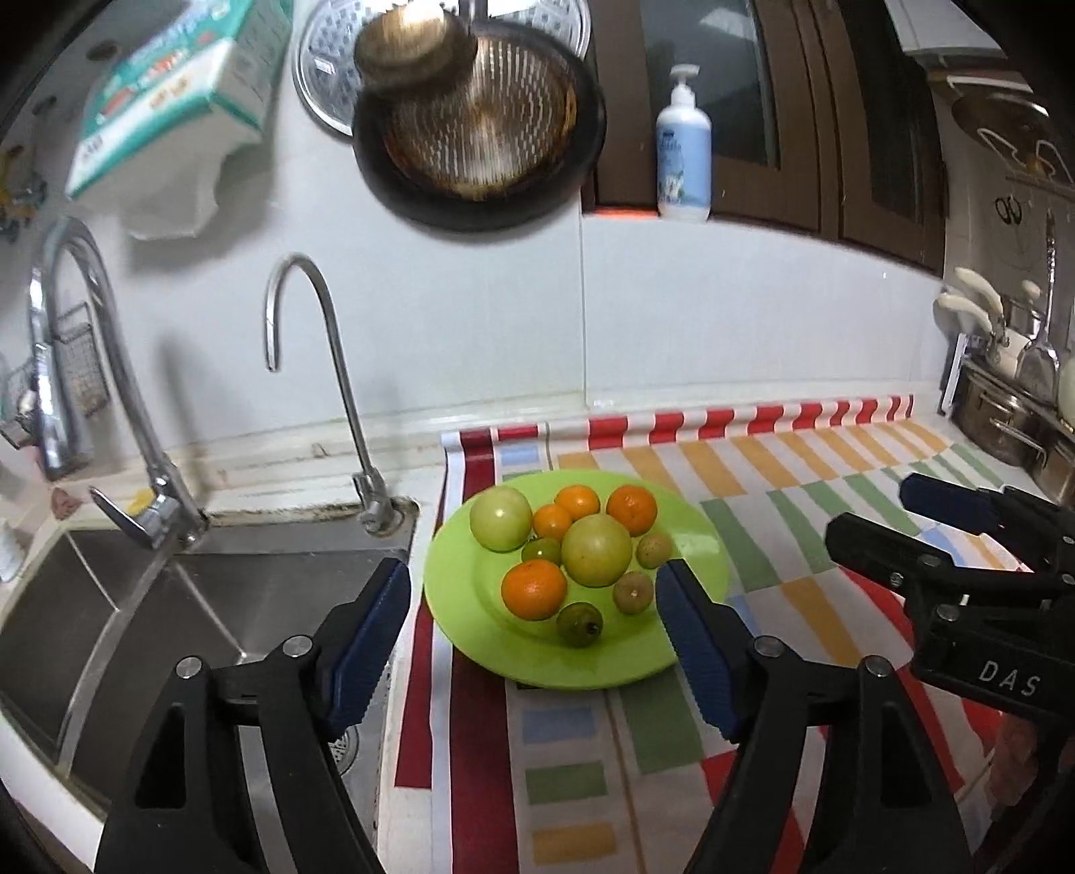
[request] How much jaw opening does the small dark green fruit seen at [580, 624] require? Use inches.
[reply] I'd put it at 1.1 inches.
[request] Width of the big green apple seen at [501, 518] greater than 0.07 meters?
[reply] No.
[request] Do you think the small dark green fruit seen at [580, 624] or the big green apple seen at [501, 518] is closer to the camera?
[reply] The small dark green fruit, by the look of it.
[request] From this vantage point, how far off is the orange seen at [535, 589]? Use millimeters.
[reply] Approximately 246 millimeters.
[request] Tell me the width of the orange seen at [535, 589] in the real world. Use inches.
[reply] My estimate is 1.6 inches.
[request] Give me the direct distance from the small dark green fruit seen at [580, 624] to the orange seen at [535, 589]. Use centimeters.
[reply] The distance is about 3.6 centimeters.
